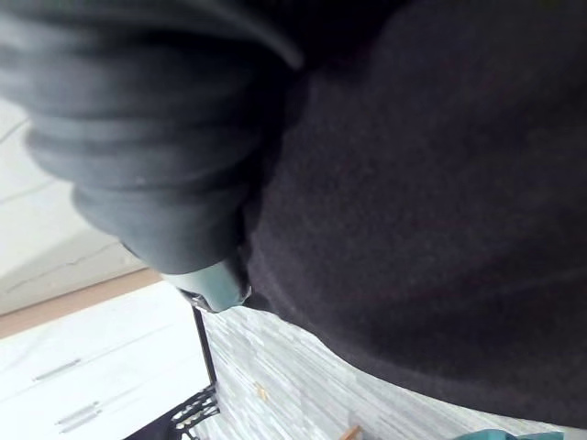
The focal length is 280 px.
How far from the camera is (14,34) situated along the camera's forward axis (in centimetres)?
8.8

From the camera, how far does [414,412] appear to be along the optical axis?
0.838 metres

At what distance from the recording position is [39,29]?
0.087 metres

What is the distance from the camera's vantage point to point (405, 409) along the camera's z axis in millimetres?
858

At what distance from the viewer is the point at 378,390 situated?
93.7cm
